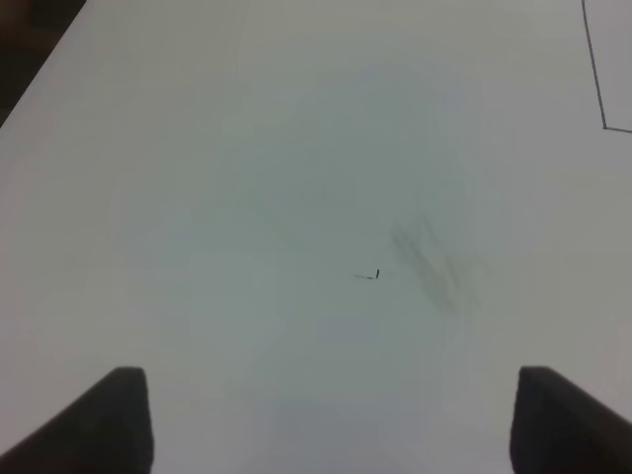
### The point at (372, 32) — depth? Reply in plain English.
Roughly 55.5 centimeters from the viewpoint.

### Who's farther from the camera here, the point at (212, 373) or the point at (68, 160)? Reply in plain English.
I'd go with the point at (68, 160).

### What distance is the point at (154, 251) from the camera at? Reply in plain English.
Depth: 41.2 centimeters.

### How far away from the viewer does the point at (479, 139) sit? Reply in plain English.
Approximately 48.7 centimeters.

### Camera distance of the point at (321, 254)? Reply in plain English.
Roughly 41.8 centimeters from the viewpoint.

### Please give distance of the point at (154, 251) from the point at (68, 160). Reply in plain English.
Best guess: 10.8 centimeters.

### Along the viewing direction, how far away is the point at (458, 196)? Reply in plain English.
Around 45.3 centimeters.

